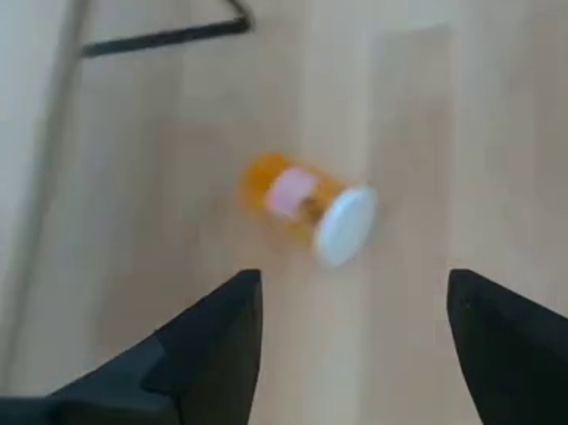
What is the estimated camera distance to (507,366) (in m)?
0.079

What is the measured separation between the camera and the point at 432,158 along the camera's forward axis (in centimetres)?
28.2

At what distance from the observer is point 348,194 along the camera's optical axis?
25.4 centimetres

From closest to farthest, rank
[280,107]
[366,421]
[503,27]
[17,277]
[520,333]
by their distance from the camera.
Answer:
[520,333]
[17,277]
[366,421]
[503,27]
[280,107]

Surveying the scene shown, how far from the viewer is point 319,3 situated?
0.339 meters

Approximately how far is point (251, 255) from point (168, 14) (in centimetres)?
20.8

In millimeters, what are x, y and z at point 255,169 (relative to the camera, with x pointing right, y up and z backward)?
(-16, 25, -290)

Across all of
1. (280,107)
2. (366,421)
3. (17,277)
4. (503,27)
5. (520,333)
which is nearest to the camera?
(520,333)

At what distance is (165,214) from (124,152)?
0.213 feet

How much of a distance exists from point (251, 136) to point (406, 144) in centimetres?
10.3

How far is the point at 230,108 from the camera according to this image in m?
0.347

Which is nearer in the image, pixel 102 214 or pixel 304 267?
pixel 304 267

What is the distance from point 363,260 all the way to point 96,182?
0.211 meters

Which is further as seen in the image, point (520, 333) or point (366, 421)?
point (366, 421)

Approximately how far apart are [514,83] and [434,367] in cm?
16.1

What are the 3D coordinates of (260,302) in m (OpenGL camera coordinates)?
(-0.005, -0.018, -0.103)

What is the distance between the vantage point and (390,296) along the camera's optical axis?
273 millimetres

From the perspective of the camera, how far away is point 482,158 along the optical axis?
10.67 inches

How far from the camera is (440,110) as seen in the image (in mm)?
287

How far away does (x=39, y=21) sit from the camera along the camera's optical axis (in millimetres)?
215

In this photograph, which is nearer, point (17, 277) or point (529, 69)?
point (17, 277)

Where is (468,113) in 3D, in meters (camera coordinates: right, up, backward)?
(0.105, 0.056, -0.280)

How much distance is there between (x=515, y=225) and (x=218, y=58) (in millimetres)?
229
